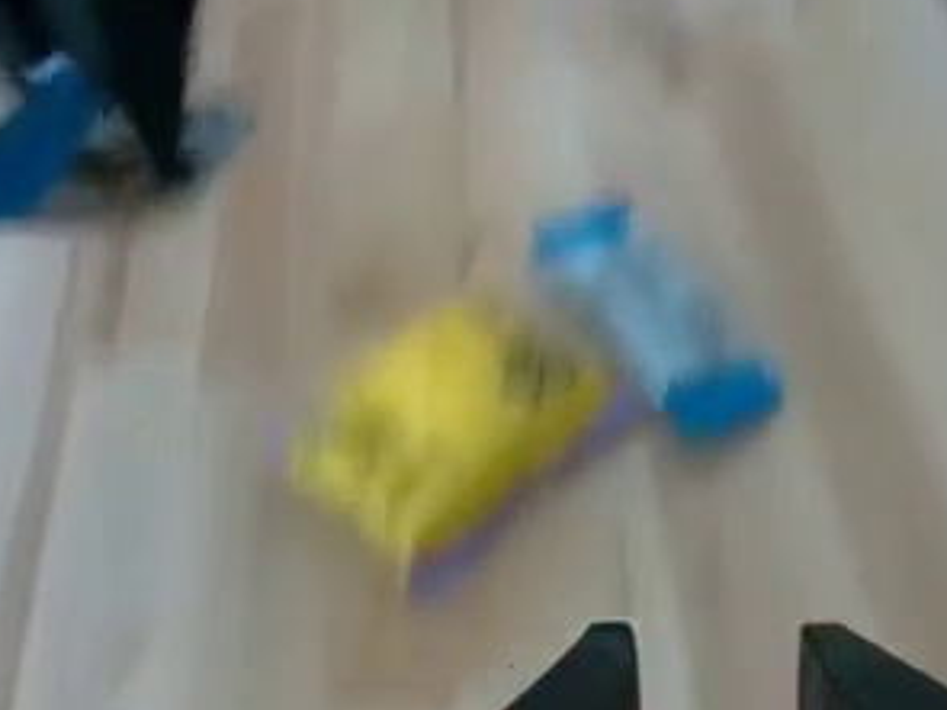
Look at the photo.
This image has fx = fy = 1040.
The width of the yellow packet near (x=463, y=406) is 2.9 in.
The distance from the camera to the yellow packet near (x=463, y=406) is 10.5 in.
